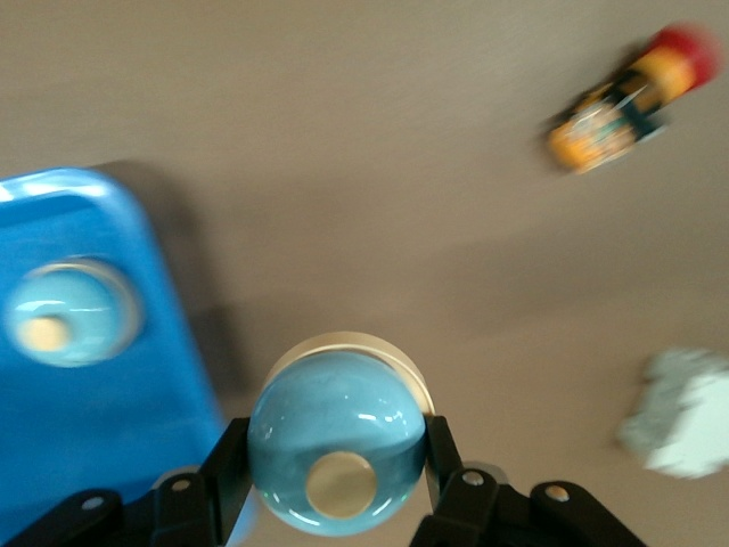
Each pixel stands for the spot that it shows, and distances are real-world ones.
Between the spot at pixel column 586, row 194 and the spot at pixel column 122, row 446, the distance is 35.2 cm.
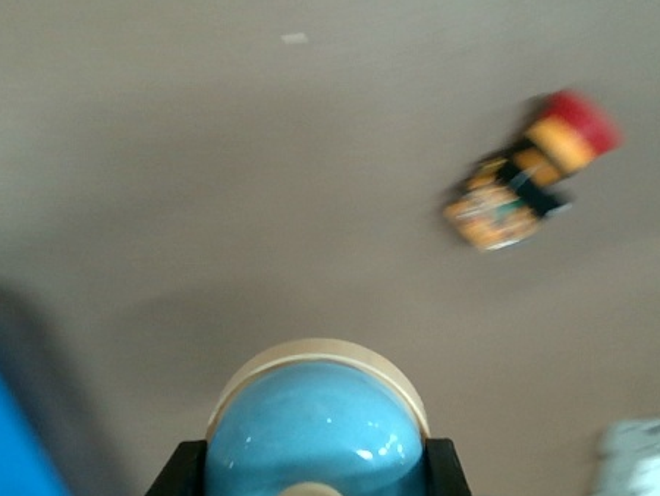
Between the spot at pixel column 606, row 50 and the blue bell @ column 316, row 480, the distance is 24.5 cm.
